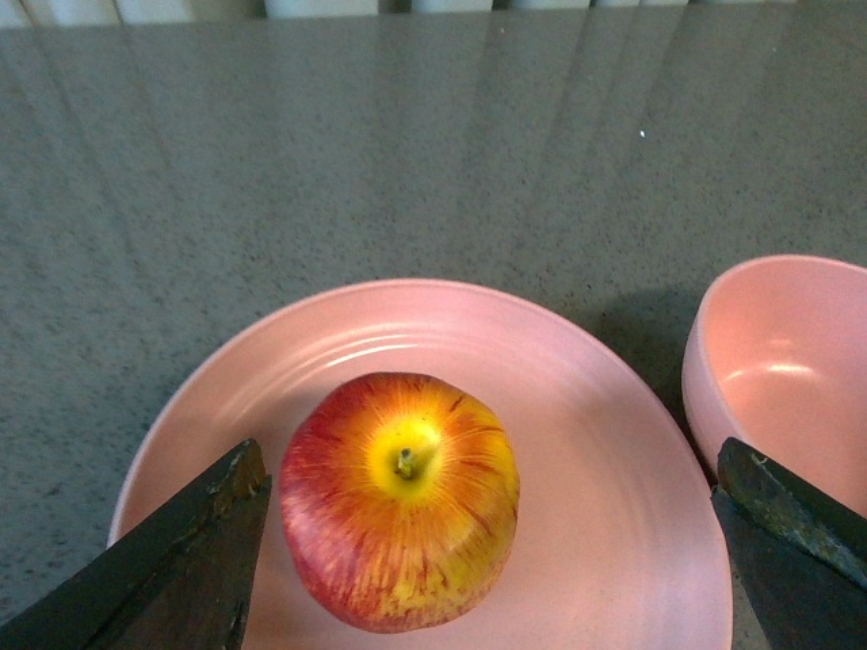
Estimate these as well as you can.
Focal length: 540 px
Which image direction, right or left, takes a centred tool toward the bowl near column 780, row 379?
right
If a pan meant to centre the bowl near column 780, row 379 went the right way but far too far, which edge of the view would the bowl near column 780, row 379 drift toward, left or right?
left
